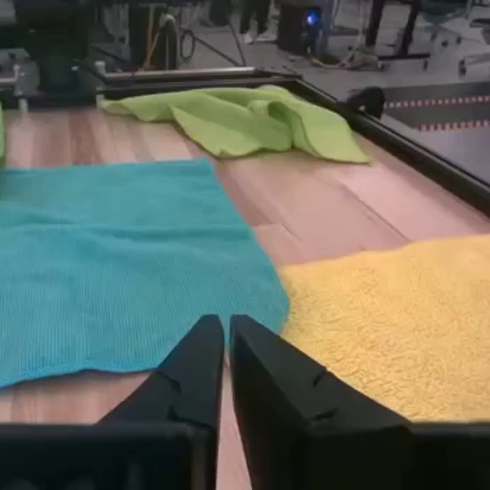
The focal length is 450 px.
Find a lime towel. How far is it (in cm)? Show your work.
Position in the image: (240, 120)
Endpoints: (135, 116), (349, 125)
Size in pixels = √((349 - 135)² + (125 - 116)²) = 214 px
True size ≈ 27.7 cm
Distance from the camera = focal length × true size / size in pixels = 450 × 27.7 / 214 = 58.2 cm
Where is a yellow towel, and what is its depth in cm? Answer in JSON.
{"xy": [465, 327], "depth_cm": 28.5}
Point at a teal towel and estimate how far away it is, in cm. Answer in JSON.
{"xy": [60, 280], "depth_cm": 32.0}
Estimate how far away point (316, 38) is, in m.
4.847
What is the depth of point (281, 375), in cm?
7.2
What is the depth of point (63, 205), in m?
0.410
